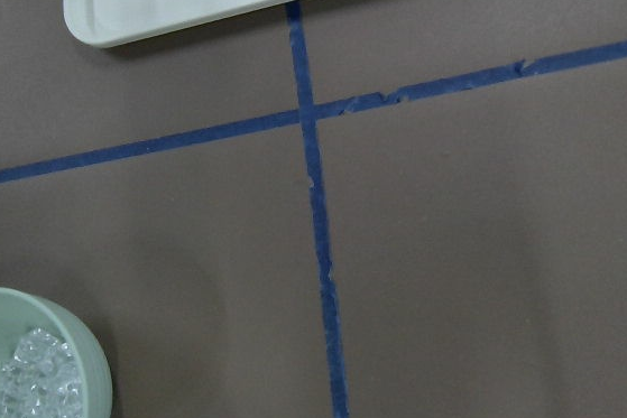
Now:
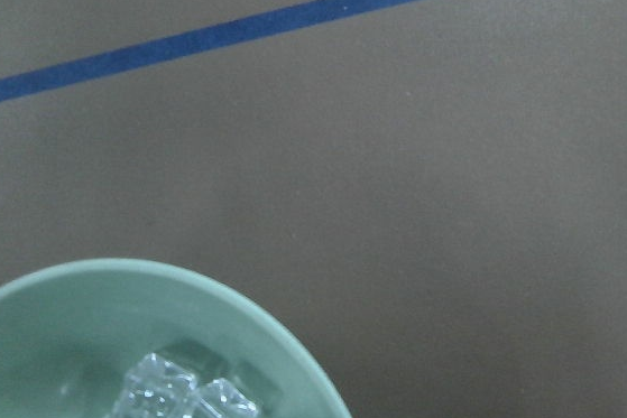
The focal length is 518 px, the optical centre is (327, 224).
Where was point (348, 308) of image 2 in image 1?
[132, 311]
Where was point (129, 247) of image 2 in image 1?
[35, 272]
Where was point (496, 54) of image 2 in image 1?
[214, 181]
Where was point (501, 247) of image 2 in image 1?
[205, 284]
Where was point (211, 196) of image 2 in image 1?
[74, 248]
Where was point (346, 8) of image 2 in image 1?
[146, 150]
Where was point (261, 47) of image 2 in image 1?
[104, 168]
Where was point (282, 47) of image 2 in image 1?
[114, 169]
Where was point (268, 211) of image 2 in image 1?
[100, 258]
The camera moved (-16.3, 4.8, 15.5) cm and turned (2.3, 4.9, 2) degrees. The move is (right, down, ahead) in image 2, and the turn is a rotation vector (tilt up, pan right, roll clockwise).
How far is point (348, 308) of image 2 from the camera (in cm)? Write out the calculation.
In image 1: (132, 311)
Lens distortion: small
Without the rotation = (132, 311) rotated by (-2.3, -4.9, -2) degrees = (82, 344)
Shift in x = 82 − 348 = -266 px
Pixels from centre = 82 − 327 = -245 px
Depth = (focal length × move right − pixels from centre × move ahead) ÷ shift = (518 × (-16.3) − (-245) × 15.5) ÷ (-266) = (-8443.4 − (-3797.5)) ÷ (-266) = -4645.9 ÷ (-266) = 17.5 cm
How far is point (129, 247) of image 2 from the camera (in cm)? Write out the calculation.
In image 1: (35, 272)
Lens distortion: small
Without the rotation = (35, 272) rotated by (-2.3, -4.9, -2) degrees = (-26, 308)
Shift in x = -26 − 129 = -155 px
Pixels from centre = -26 − 327 = -353 px
Depth = (focal length × move right − pixels from centre × move ahead) ÷ shift = (518 × (-16.3) − (-353) × 15.5) ÷ (-155) = (-8443.4 − (-5471.5)) ÷ (-155) = -2971.9 ÷ (-155) = 19.2 cm
